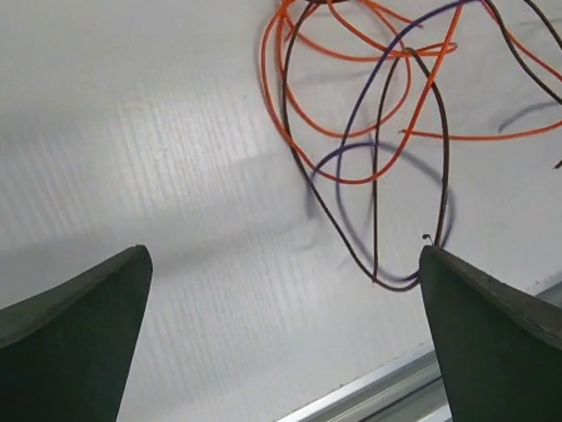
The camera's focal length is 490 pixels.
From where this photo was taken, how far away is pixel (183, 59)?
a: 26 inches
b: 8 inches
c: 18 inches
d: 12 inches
b
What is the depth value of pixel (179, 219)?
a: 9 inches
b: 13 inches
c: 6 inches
a
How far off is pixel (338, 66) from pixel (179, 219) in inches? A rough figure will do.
4 inches
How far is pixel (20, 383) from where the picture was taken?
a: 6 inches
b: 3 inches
b
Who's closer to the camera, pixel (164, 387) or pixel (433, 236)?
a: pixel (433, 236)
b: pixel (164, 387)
b
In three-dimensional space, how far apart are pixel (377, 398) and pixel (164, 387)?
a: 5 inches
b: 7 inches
a
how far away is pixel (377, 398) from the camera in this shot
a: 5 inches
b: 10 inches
b
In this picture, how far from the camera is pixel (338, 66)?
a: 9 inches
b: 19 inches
a
